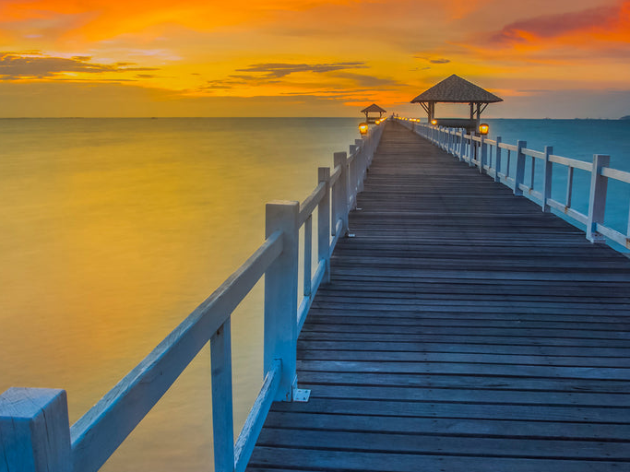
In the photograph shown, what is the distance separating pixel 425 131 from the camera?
3670 centimetres

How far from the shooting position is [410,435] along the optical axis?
11.2ft

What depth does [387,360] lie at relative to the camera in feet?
14.6

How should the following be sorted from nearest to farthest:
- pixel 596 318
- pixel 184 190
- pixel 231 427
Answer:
pixel 231 427, pixel 596 318, pixel 184 190

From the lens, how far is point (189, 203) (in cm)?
3306

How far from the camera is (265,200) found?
34389 millimetres

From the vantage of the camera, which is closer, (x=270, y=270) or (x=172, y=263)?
(x=270, y=270)

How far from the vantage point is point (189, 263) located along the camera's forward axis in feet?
68.4

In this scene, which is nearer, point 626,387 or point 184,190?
point 626,387

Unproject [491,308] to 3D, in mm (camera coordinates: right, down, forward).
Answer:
(1538, 637, 5775)

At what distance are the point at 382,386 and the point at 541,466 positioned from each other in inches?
43.8

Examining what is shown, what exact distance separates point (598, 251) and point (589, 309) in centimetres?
252

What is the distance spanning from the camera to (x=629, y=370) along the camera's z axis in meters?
4.37

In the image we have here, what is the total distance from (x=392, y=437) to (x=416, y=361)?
1122 mm

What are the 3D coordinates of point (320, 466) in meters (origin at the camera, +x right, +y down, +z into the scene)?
(0.02, 1.09, 3.05)

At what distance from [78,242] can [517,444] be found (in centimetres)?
2318

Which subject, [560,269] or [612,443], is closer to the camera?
[612,443]

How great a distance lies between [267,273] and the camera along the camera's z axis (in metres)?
3.41

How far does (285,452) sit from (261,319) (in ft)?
37.9

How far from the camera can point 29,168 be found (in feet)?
173

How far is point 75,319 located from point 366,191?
25.2ft

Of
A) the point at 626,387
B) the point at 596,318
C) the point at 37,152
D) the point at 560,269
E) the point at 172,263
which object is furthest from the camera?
the point at 37,152

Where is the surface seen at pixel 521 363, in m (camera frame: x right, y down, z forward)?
(1.39, 0.87, 4.46)
